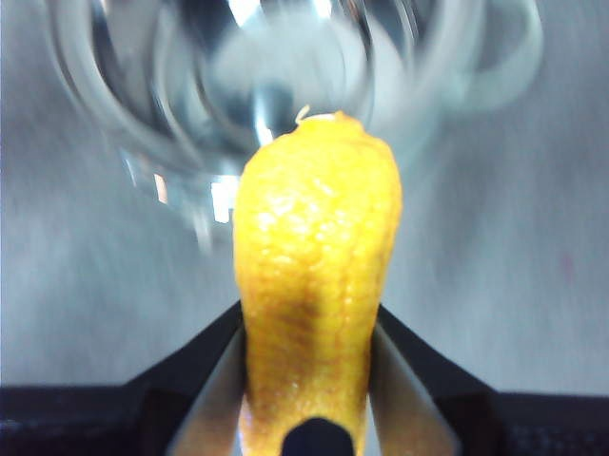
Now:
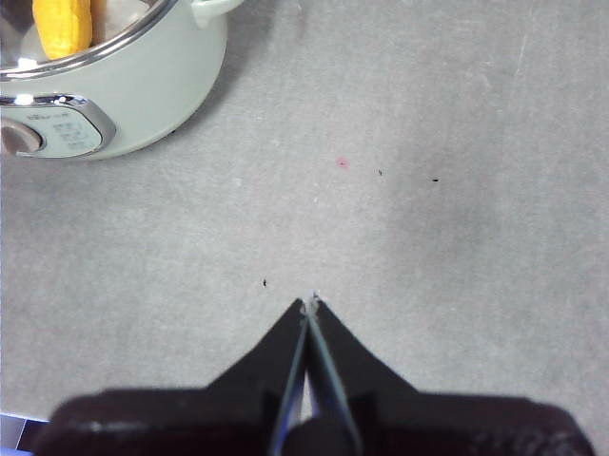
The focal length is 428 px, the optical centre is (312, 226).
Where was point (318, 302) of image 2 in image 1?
on the gripper
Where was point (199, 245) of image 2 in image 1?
hidden
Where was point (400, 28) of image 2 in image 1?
out of view
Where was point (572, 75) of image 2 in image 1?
out of view
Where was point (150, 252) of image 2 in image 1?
hidden
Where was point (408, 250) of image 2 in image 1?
out of view
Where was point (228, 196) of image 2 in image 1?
[417, 275]
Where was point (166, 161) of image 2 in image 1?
hidden
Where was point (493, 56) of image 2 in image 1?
out of view
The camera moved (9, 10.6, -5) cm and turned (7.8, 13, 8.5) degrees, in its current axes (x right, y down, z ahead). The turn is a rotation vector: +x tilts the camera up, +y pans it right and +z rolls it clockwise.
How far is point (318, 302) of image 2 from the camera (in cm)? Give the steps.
Match in image 1: it moves with the camera, so can't triangulate
Estimated depth ≈ 13.3 cm
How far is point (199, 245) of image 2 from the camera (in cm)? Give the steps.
Match in image 1: hidden, so can't triangulate
Estimated depth ≈ 37.5 cm
